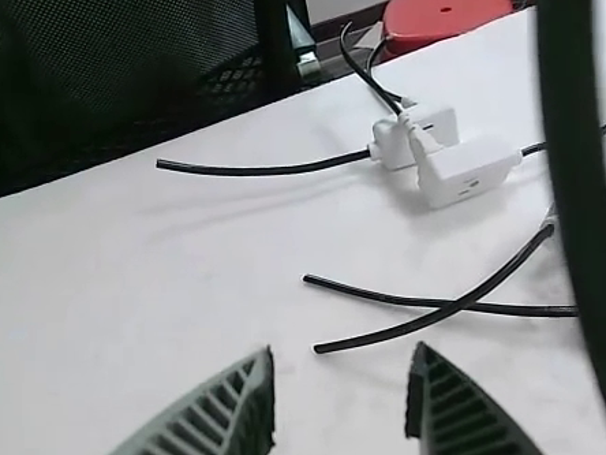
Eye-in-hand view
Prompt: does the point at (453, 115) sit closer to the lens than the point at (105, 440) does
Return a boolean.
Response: false

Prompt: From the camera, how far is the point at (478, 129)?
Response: 0.40m

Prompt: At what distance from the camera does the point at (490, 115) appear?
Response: 0.41m

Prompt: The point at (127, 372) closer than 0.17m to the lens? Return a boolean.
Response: false

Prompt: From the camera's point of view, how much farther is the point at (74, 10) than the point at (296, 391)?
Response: 0.35m

